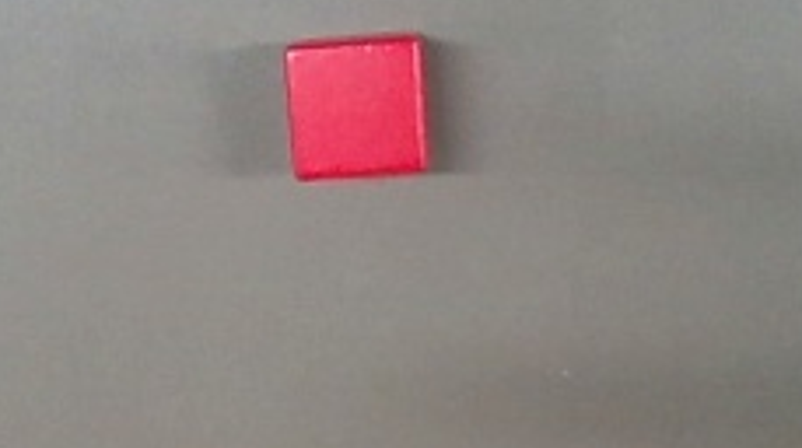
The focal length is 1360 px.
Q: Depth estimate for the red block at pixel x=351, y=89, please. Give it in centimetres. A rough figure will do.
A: Estimated at 50 centimetres.
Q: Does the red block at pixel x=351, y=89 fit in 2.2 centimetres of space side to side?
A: no
